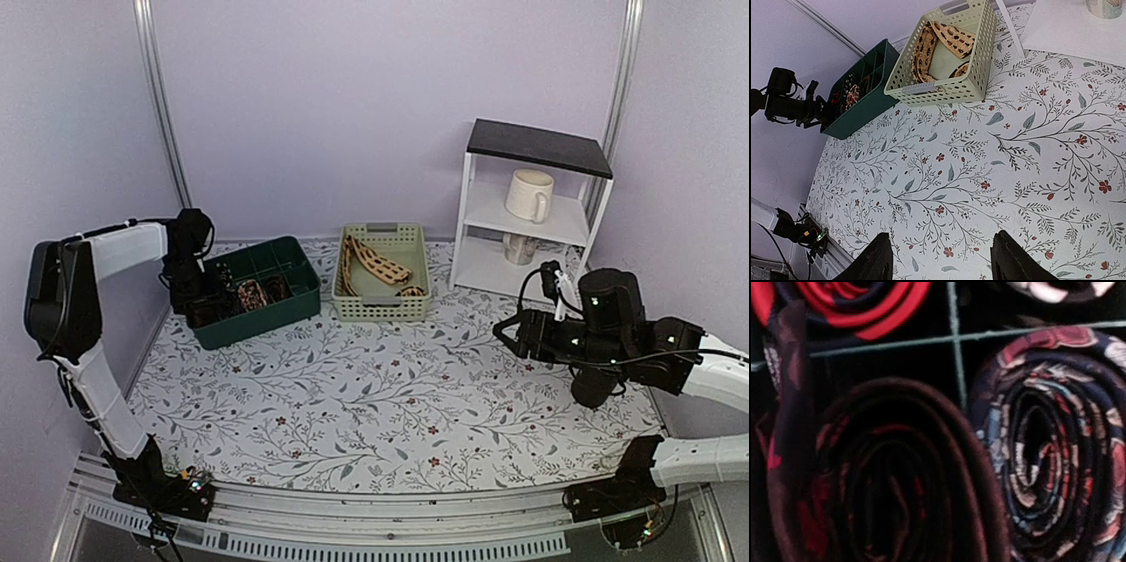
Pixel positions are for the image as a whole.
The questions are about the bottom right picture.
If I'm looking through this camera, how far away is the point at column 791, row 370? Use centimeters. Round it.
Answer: Approximately 8 cm.
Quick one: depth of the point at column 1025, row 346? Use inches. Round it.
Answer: Approximately 4 in.
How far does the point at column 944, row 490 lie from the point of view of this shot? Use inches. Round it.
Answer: Approximately 4 in.
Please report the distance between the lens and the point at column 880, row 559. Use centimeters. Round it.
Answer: Approximately 11 cm.
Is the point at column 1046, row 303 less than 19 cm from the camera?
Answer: Yes.
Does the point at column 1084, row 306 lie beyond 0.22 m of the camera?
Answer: No.
